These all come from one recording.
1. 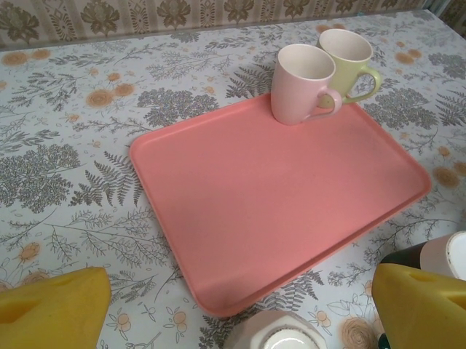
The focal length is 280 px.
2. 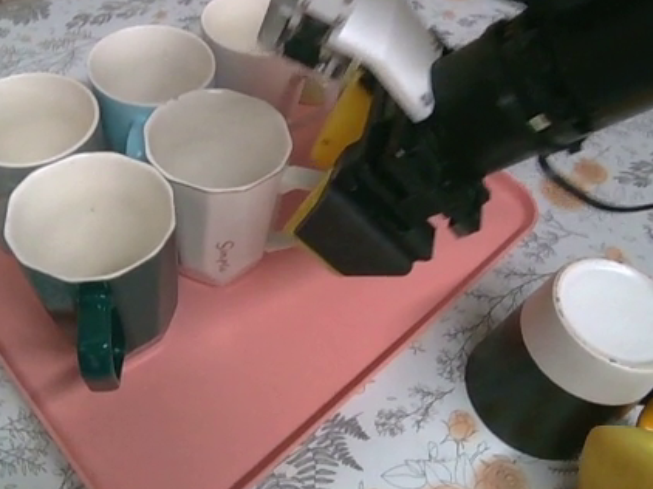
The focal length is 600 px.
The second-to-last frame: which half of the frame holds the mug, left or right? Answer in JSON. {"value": "right"}
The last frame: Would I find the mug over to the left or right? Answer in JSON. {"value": "left"}
